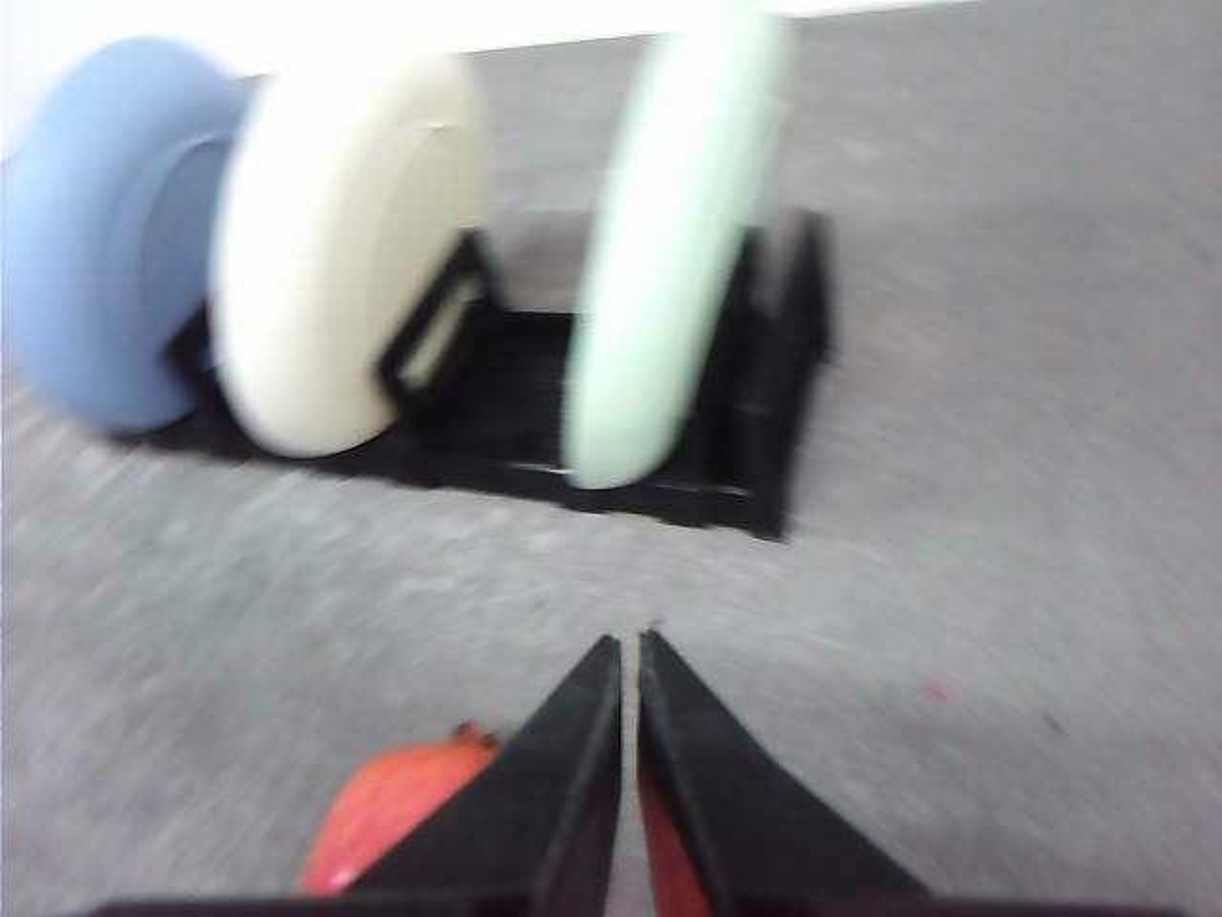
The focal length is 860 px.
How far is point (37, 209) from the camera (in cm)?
34.3
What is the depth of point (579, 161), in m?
0.595
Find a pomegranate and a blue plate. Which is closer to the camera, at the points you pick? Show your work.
Pomegranate: at (405, 784), depth ≈ 25.0 cm
Blue plate: at (117, 170), depth ≈ 36.2 cm
Comparison: 25.0 < 36.2
Answer: pomegranate
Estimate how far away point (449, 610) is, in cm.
37.2
